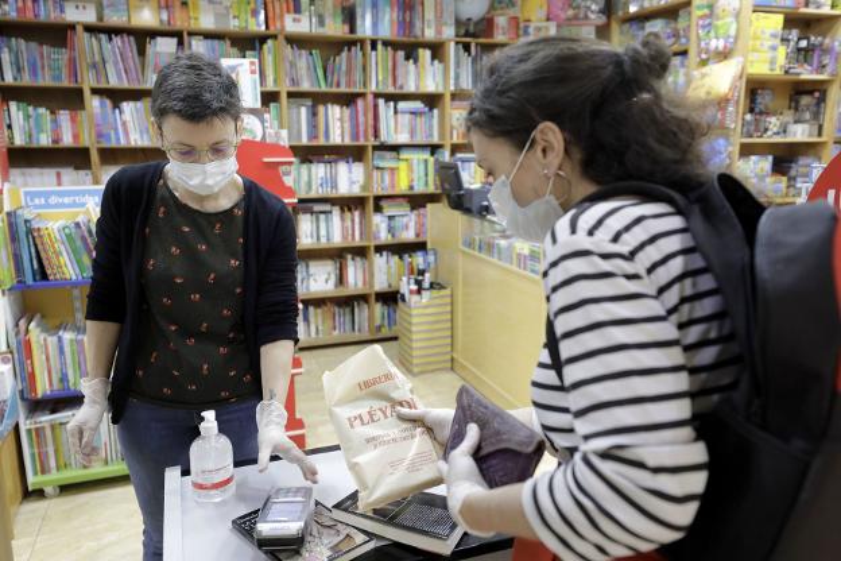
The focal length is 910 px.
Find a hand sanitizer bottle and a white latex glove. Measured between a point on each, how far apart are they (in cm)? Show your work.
Hand sanitizer bottle: pixel (212, 463), depth ≈ 169.1 cm
White latex glove: pixel (462, 476), depth ≈ 134.5 cm
Gap across the image ≈ 45.2 cm
Depth gap = 169.1 - 134.5 = 34.6 cm
Total distance = √(gap across the image² + depth gap²) = √(45.2² + 34.6²) = 56.9 cm
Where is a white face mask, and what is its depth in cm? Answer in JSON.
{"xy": [524, 215], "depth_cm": 141.6}
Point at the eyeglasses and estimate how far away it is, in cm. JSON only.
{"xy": [198, 153], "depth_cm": 189.6}
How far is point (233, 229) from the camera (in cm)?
195.6
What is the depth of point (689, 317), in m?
1.143
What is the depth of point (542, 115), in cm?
125.5
